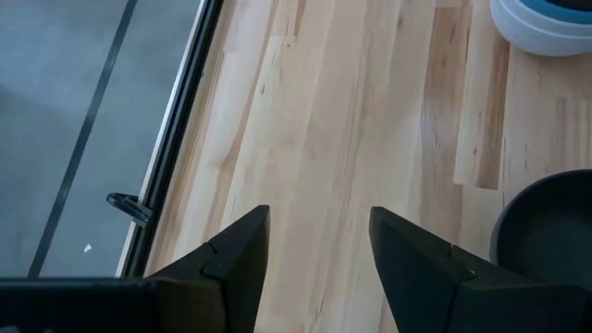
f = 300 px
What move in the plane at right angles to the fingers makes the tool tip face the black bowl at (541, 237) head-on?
right 0.216 m, down 0.098 m
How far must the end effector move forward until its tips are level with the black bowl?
0.142 m
